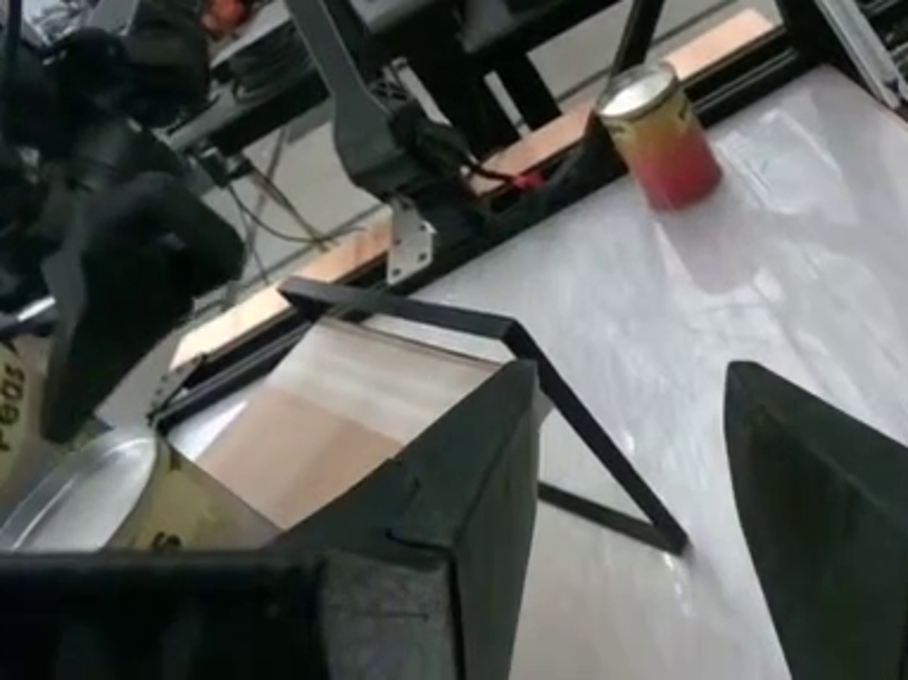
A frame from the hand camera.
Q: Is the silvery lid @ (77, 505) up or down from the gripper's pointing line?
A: Down.
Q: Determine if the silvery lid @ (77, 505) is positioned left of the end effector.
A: Yep.
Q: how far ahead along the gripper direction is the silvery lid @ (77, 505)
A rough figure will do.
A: 0.10 metres.
